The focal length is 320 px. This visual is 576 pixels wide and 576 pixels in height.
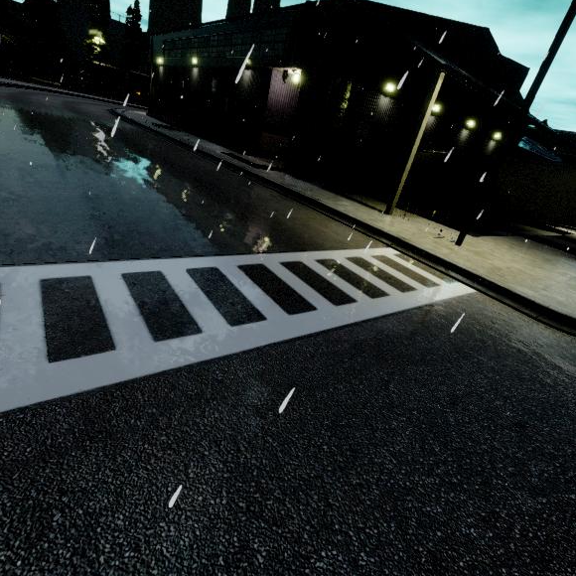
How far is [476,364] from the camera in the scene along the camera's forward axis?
16.6 feet

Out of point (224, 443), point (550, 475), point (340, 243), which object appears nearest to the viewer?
point (224, 443)

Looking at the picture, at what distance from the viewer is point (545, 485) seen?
3.30m

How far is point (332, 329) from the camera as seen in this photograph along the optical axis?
16.6ft

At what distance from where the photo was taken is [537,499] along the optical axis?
10.3 ft

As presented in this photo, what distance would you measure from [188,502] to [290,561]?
849mm

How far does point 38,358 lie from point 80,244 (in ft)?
10.00

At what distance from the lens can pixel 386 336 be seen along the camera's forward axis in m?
5.25

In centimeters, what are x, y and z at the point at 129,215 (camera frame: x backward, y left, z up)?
(-756, 379, 174)

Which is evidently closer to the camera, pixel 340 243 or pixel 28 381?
pixel 28 381

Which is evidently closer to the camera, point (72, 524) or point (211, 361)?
point (72, 524)

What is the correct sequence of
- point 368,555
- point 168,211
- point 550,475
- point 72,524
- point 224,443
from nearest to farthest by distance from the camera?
point 72,524 → point 368,555 → point 224,443 → point 550,475 → point 168,211

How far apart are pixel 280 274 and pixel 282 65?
16.0 meters

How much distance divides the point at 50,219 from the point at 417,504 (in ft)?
25.0

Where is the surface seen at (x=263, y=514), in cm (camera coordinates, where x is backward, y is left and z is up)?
(-244, 19, -175)

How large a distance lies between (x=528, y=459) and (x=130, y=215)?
8.43 metres

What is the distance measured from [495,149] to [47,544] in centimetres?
3537

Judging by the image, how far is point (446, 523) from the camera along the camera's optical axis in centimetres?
271

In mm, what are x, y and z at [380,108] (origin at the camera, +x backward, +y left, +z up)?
(-18404, -5327, 10297)

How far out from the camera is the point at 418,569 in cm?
235

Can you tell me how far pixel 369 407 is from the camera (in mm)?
3717

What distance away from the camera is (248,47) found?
2065 centimetres

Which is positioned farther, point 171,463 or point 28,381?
point 28,381
